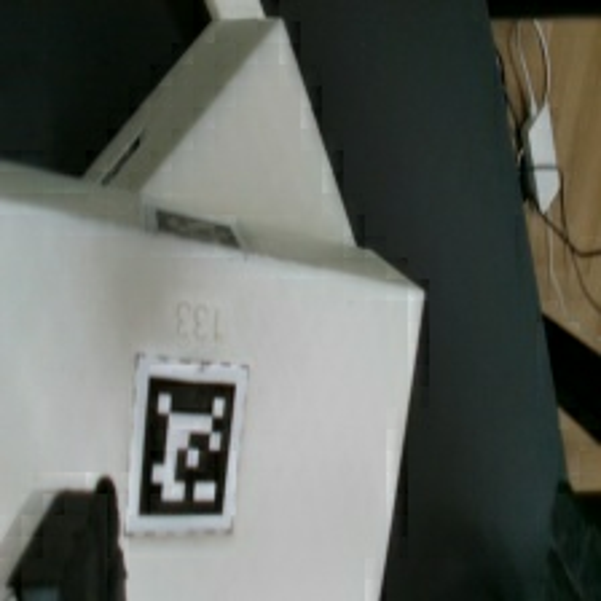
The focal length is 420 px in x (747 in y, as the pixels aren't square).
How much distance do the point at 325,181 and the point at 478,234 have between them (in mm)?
240

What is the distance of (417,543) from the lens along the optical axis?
0.37m

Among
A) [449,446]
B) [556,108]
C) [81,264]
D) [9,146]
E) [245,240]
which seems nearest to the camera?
[81,264]

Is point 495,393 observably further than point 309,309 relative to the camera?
Yes

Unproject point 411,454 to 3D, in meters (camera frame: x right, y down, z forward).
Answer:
(0.089, 0.074, 0.351)

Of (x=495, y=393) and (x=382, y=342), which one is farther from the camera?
(x=495, y=393)

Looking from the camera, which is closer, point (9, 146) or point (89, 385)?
point (89, 385)

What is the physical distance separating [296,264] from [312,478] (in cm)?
3.4

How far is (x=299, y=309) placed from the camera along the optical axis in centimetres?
10.3

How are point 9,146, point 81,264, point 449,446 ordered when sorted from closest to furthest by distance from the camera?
1. point 81,264
2. point 9,146
3. point 449,446

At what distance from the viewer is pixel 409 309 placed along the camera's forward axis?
114 mm

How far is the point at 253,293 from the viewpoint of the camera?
0.323 ft

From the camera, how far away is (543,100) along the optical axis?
1.39 metres

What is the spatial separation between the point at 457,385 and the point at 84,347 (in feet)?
1.05

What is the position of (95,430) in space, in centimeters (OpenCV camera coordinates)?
(-4.5, 1.6, 9.1)

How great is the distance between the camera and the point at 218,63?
145 millimetres

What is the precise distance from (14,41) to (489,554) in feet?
1.42

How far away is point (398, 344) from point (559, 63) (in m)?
1.57

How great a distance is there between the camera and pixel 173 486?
99mm

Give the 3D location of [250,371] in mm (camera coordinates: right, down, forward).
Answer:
(-13, 10, 102)

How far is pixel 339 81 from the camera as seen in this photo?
273 mm

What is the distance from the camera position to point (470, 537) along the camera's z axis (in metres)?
0.40

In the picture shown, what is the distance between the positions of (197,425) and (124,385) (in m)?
0.02
